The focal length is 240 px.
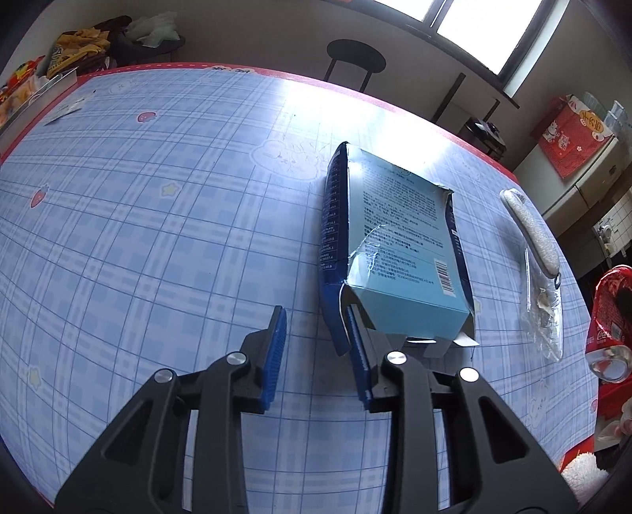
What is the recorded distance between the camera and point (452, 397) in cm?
5.9

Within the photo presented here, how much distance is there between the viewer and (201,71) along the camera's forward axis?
0.965 feet

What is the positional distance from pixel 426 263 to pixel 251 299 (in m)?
0.119

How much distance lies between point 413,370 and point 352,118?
0.330 m

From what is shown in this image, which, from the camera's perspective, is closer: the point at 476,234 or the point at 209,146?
the point at 209,146

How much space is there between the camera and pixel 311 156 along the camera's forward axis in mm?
229

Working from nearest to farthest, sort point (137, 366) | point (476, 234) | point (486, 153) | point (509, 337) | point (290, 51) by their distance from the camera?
1. point (137, 366)
2. point (509, 337)
3. point (476, 234)
4. point (290, 51)
5. point (486, 153)

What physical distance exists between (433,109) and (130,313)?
60.11 inches

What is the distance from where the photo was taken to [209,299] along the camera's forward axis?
0.135 meters

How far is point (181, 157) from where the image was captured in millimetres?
184

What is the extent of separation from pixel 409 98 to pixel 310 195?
1275 mm

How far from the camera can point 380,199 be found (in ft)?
0.561

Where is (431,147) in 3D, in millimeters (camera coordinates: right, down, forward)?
(187, -171, 335)

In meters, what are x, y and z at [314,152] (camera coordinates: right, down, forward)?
(-0.002, -0.103, 0.234)

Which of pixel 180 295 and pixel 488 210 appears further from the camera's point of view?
pixel 488 210

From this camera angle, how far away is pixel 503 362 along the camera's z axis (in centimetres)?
16.7

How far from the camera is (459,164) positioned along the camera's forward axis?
1.118 feet

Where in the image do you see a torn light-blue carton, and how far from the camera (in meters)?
(398, 244), 0.155 meters
